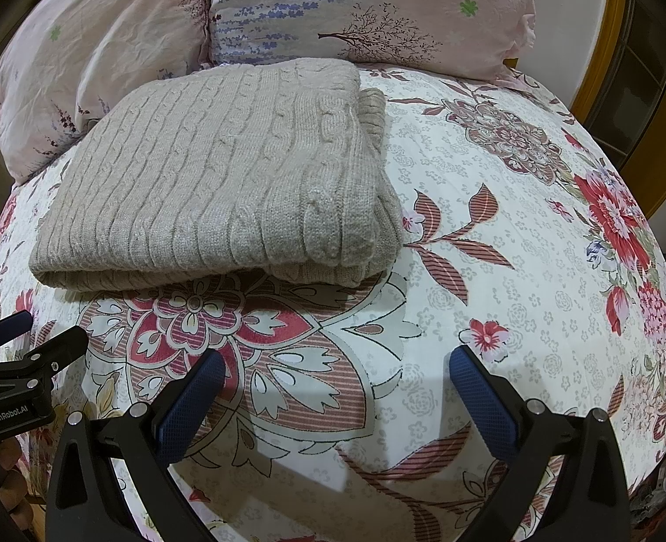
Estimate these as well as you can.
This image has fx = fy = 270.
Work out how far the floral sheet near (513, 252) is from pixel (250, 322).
Around 14.3 cm
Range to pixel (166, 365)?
Around 10.5 cm
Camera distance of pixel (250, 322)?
Around 11.4 cm
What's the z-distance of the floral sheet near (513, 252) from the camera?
Around 12.8 cm
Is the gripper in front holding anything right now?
No, its jaws are open and nothing is held between them.
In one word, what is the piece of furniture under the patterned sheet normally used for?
Sleeping
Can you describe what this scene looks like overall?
A folded beige cable-knit item lies on a bed covered with a white sheet patterned with red and pink flowers. Pillows with printed plant designs rest behind it. Black gripper jaws with blue pads reach in from the bottom, and part of another gripper shows at the left edge.
